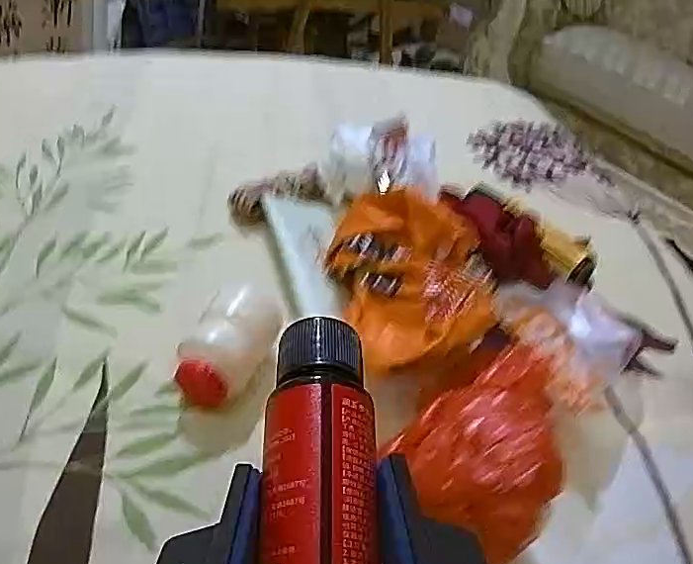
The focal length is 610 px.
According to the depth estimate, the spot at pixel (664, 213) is 1.49 m from the camera.
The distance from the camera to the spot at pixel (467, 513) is 0.14 m.
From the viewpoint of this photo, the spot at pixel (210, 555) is 0.09 m away.
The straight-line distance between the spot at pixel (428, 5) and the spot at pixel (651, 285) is 1.19 m.
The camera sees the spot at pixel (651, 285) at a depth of 0.29 m.
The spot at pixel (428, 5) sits 1.29 m from the camera.
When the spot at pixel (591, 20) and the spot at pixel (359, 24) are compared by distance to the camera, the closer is the spot at pixel (359, 24).
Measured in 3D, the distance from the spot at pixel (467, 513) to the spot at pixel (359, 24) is 1.37 m.
